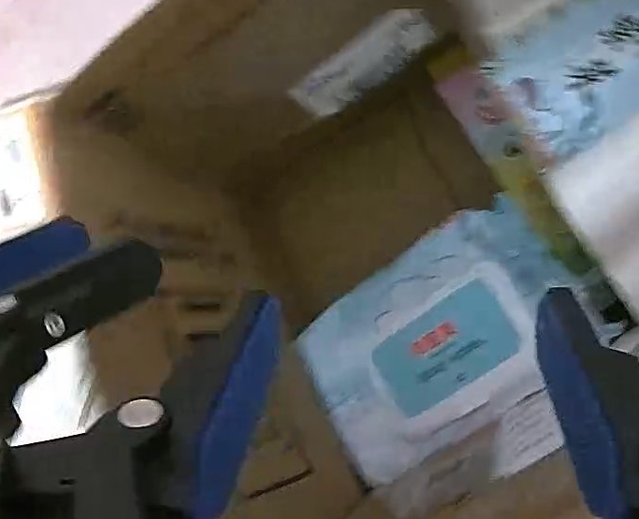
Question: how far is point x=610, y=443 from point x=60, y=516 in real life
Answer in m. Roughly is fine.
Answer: Approx. 0.09 m.

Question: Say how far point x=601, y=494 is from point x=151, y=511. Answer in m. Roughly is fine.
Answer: Approx. 0.07 m.

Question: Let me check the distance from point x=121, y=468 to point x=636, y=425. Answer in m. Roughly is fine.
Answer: Approx. 0.08 m.

